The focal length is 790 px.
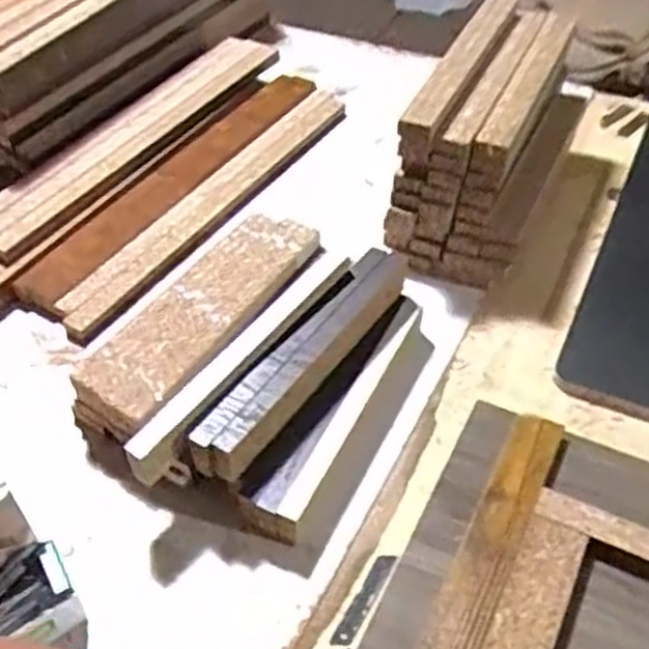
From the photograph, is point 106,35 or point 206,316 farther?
point 106,35

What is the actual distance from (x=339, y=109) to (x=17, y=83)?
0.467 meters

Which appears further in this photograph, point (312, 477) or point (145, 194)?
point (145, 194)

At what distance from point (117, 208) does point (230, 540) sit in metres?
0.466

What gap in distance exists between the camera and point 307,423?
767mm

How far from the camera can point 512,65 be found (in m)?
0.954

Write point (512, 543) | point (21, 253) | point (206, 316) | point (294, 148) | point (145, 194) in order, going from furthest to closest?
point (294, 148) → point (145, 194) → point (21, 253) → point (206, 316) → point (512, 543)

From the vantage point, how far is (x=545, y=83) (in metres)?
0.942

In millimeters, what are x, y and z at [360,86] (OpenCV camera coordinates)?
(53, -362, 1240)

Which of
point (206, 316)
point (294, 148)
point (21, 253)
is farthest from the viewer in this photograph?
point (294, 148)

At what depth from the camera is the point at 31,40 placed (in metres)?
0.945

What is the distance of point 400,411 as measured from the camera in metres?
0.837

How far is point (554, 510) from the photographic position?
733 millimetres

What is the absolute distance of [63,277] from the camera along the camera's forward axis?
36.08 inches

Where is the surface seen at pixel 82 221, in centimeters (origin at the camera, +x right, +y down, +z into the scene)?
(-29.9, -12.8, 96.6)

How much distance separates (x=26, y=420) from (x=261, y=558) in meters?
0.302

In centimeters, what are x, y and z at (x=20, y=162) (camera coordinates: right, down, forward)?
(-41.0, -21.9, 105.0)

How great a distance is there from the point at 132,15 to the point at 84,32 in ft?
0.235

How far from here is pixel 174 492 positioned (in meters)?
0.764

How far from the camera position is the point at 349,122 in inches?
46.43

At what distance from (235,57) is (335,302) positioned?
0.522 m

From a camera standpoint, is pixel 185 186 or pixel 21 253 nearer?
pixel 21 253

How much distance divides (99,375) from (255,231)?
24.7 centimetres
